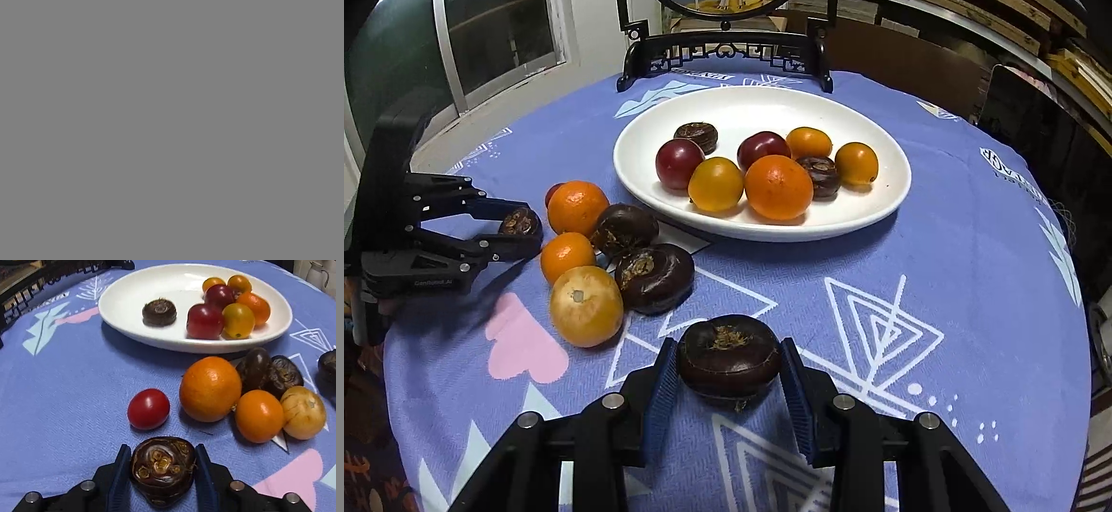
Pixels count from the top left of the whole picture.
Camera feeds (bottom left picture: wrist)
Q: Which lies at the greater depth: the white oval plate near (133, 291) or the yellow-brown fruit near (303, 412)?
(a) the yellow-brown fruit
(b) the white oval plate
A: b
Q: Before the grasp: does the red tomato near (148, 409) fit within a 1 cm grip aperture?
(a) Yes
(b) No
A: b
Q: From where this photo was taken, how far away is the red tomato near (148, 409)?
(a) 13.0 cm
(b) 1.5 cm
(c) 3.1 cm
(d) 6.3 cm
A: a
